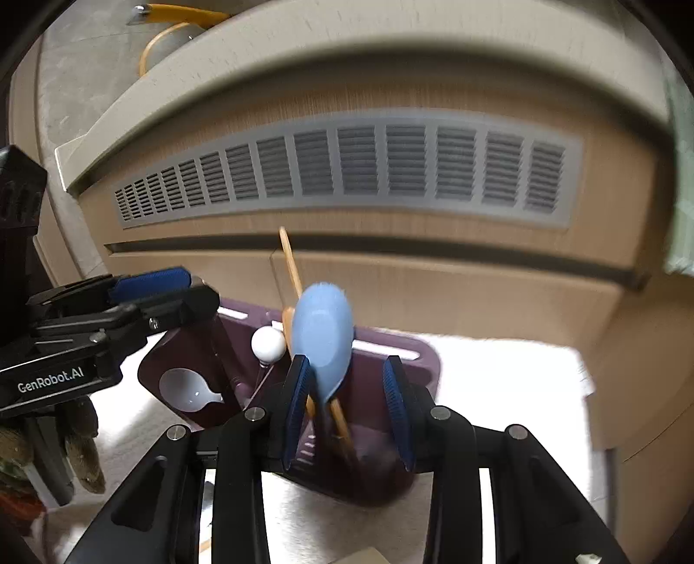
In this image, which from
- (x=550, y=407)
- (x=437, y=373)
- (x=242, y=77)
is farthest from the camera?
(x=550, y=407)

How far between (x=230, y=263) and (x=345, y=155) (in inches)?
7.64

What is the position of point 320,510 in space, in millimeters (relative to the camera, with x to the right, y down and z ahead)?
(-19, 162, 151)

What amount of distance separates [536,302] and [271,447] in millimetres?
260

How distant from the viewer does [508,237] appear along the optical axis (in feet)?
0.62

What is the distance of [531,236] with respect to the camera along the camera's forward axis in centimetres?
18.1

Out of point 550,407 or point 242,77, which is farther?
point 550,407

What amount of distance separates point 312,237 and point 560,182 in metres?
0.23

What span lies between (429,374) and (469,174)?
0.15m

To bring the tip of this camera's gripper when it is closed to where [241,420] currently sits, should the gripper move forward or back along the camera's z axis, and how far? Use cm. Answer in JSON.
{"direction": "back", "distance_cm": 5.6}

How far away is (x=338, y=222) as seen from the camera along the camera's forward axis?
0.749ft

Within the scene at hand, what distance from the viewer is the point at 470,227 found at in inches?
7.71

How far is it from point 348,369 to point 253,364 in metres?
0.08

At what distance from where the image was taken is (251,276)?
0.30 meters

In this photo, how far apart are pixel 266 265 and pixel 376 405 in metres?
0.20

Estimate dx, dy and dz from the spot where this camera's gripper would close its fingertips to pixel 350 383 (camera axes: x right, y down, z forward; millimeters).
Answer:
(2, 18, 28)

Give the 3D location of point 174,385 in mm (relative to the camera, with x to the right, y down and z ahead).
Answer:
(-131, 70, 166)

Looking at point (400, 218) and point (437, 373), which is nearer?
point (437, 373)

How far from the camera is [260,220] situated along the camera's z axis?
0.25 meters

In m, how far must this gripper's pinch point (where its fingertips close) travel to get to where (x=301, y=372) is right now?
0.03

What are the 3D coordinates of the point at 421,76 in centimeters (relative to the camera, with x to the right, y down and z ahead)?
(5.3, -15.3, 13.6)

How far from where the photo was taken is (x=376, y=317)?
28.6 centimetres

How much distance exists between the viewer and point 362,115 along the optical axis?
0.545 feet

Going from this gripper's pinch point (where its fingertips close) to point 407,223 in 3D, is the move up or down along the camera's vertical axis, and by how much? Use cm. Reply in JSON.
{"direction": "up", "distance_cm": 9.5}

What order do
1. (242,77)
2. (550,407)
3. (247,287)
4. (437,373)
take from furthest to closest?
(247,287), (550,407), (242,77), (437,373)

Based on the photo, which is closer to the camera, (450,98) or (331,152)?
(450,98)

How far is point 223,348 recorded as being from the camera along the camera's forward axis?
0.612 ft
